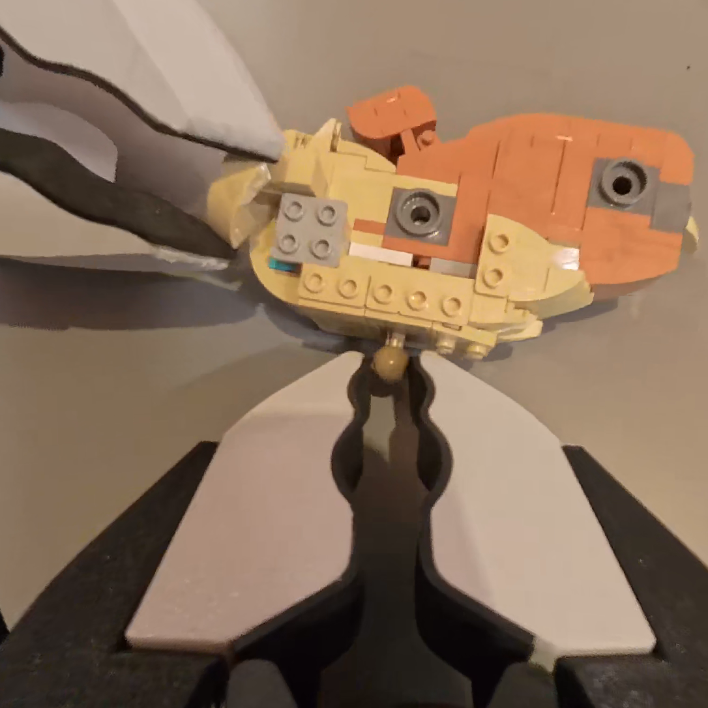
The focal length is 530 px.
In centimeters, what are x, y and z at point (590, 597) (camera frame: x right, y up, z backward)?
(3.1, -3.2, -6.5)

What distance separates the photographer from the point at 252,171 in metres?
0.118

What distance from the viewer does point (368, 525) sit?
0.146 m

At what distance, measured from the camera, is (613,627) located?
2.39 inches

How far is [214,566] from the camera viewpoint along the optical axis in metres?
0.072

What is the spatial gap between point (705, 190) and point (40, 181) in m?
0.184

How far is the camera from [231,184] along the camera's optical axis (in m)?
0.120

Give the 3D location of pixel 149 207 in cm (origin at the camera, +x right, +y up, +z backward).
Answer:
(-4.5, 3.2, -12.5)

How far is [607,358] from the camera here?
15.2cm

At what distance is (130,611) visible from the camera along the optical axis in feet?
0.216

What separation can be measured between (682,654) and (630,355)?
0.110 metres

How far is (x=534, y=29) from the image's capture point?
0.195 meters

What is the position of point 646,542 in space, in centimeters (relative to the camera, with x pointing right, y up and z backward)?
(4.3, -2.8, -7.2)

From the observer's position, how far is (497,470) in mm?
86

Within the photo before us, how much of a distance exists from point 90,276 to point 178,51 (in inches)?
4.13
